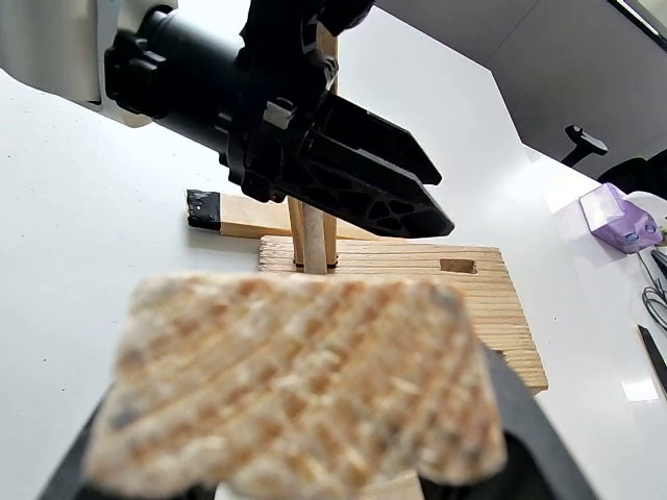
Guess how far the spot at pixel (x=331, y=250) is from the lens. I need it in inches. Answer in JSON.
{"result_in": 9.2}
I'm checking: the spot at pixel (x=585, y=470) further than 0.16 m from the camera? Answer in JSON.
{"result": true}
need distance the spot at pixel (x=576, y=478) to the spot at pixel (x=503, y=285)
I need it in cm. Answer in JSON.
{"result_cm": 24.5}
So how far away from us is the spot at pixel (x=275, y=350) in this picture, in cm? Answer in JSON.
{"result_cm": 5.8}
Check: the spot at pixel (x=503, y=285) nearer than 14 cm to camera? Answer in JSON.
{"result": false}
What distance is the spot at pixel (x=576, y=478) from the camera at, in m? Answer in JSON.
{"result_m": 0.050}
